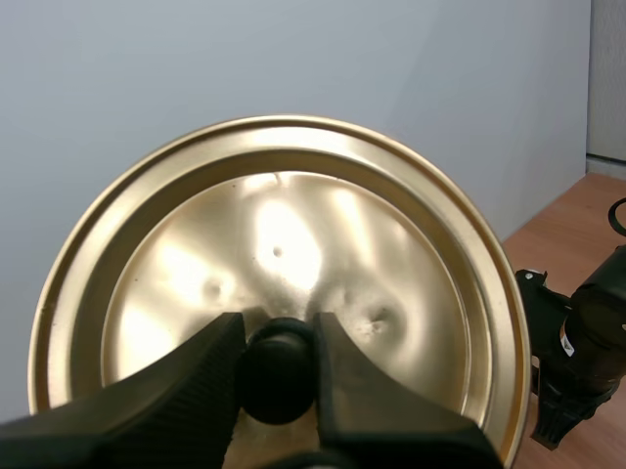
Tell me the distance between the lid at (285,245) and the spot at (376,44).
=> 364 mm
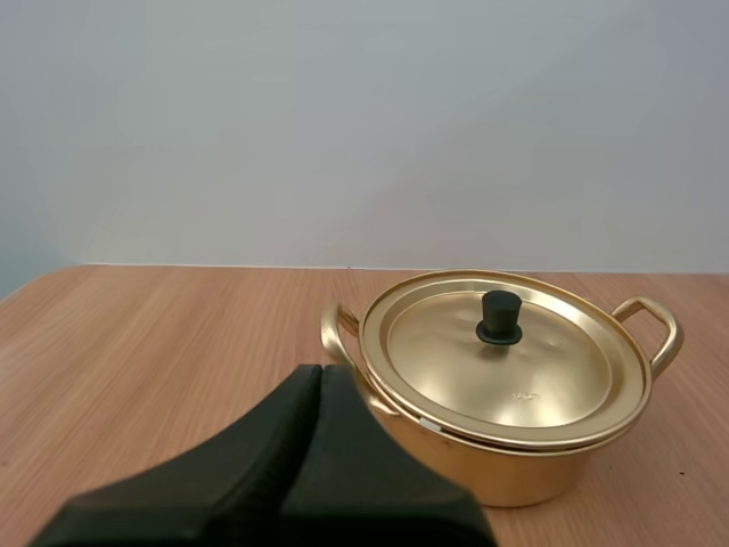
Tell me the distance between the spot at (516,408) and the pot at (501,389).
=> 13 mm
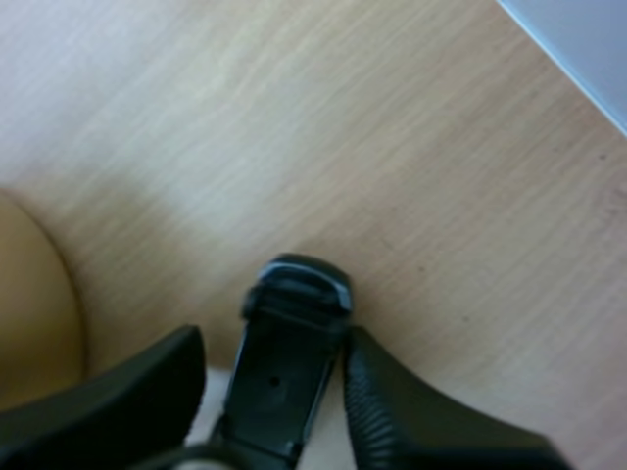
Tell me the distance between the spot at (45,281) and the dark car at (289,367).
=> 86 mm
